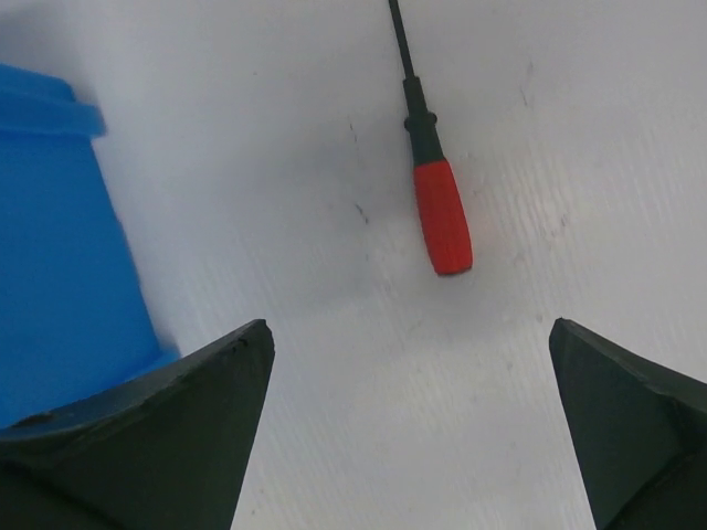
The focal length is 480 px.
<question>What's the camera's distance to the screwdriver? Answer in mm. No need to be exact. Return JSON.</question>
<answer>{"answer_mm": 231}</answer>
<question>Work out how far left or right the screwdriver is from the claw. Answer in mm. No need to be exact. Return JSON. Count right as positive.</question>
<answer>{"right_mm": 15}</answer>
